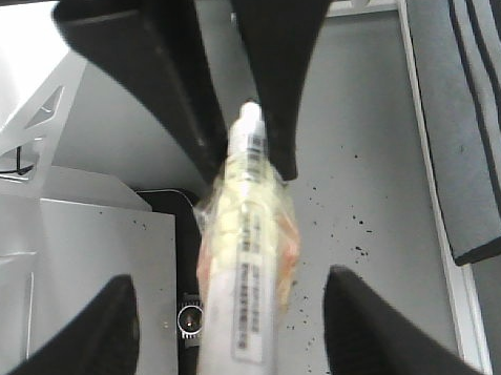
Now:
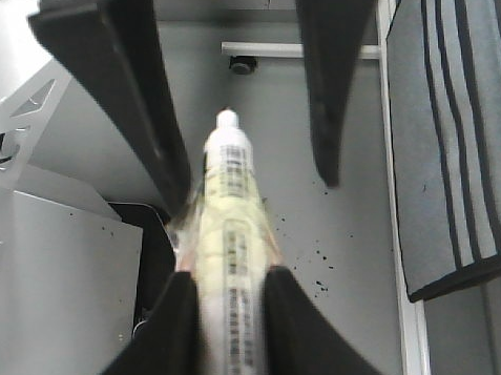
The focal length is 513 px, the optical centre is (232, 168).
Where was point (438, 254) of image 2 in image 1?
[483, 218]
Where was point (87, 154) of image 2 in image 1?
[111, 146]
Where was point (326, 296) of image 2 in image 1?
[366, 261]
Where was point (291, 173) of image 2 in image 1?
[318, 141]
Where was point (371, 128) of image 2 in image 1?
[396, 84]
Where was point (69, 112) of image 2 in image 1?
[88, 105]
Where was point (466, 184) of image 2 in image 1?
out of view
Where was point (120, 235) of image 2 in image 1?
[152, 226]
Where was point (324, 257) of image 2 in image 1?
[360, 222]
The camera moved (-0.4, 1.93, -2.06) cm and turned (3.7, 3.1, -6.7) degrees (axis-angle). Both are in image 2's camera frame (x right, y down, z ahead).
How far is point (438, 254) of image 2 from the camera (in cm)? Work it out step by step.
Match in image 1: (483, 218)
Lens distortion: small
Without the rotation = (483, 218) rotated by (-3.7, -3.1, 6.7) degrees = (443, 277)
Parallax in y = 277 − 254 = 23 px
Pixels from centre = 277 − 168 = 109 px
Depth = (focal length × move down − pixels from centre × move ahead) ÷ parallax = (513 × 1.93 − 109 × (-2.06)) ÷ 23 = (990.09 − (-224.54)) ÷ 23 = 1214.63 ÷ 23 = 52.8 cm
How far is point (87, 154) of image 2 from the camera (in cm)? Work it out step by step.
Match in image 1: (111, 146)
Lens distortion: small
Without the rotation = (111, 146) rotated by (-3.7, -3.1, 6.7) degrees = (83, 163)
Parallax in y = 163 − 154 = 9 px, too small to triangulate
Depth ≈ 119.1 cm
